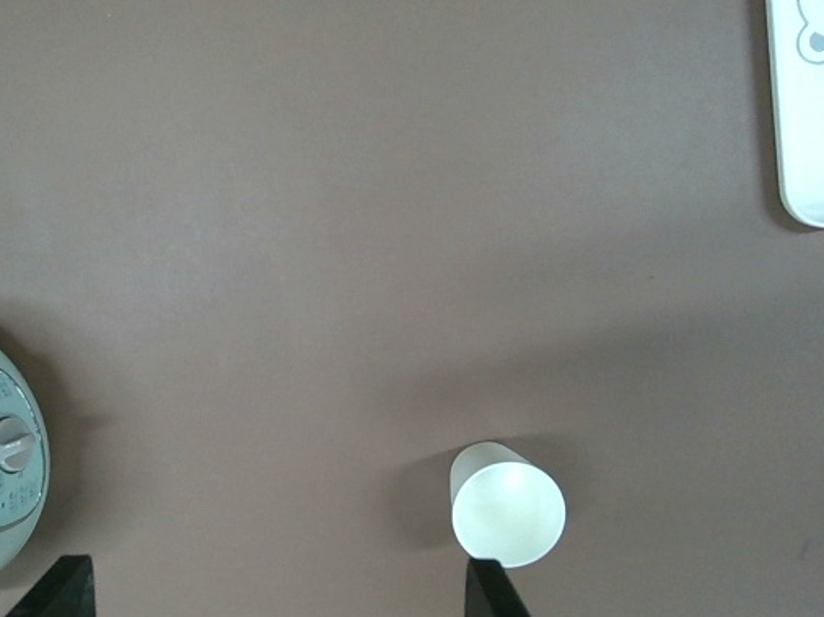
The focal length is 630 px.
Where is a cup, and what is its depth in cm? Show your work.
Location: (507, 505)
Edges: (451, 504), (564, 504)
Apparent span = 564 - 451 = 113 px
Actual span ~ 7.6 cm
Depth = focal length * actual span / apparent span = 630 * 7.6 / 113 = 42.4 cm
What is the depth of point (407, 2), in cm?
46.2
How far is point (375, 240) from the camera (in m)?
0.490
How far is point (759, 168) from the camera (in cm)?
46.3
